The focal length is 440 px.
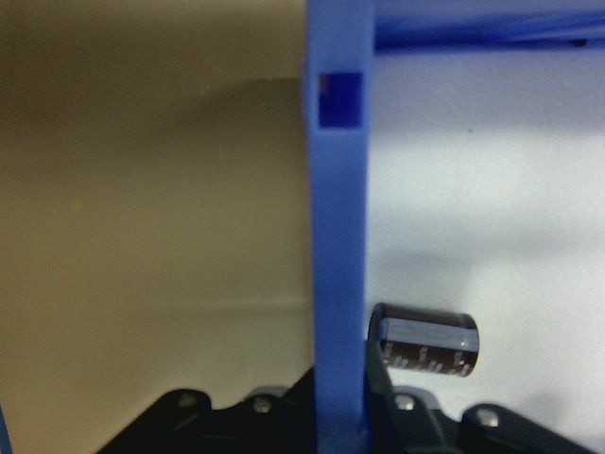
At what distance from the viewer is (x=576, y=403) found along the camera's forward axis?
12.38 inches

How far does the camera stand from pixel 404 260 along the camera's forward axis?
0.925ft

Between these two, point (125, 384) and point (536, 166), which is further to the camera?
point (125, 384)

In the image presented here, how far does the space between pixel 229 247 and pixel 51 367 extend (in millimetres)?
161

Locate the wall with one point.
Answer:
[339,237]

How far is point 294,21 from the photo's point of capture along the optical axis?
239mm

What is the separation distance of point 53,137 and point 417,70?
0.710ft

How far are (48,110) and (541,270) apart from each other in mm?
318

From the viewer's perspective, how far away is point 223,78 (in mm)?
249

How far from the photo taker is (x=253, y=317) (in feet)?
0.971

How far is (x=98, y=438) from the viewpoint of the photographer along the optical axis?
330 mm

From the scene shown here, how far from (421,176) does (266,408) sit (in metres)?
0.190

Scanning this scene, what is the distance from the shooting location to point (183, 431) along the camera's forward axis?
0.334 feet

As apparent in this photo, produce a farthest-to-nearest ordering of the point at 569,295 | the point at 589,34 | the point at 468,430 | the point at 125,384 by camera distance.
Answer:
the point at 125,384 → the point at 569,295 → the point at 589,34 → the point at 468,430

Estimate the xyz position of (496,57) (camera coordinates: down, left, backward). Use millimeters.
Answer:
(-95, -106, -244)

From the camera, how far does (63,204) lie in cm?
27.3

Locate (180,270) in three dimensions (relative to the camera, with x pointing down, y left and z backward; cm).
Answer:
(2.8, 8.3, -28.6)

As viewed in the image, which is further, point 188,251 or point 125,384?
point 125,384
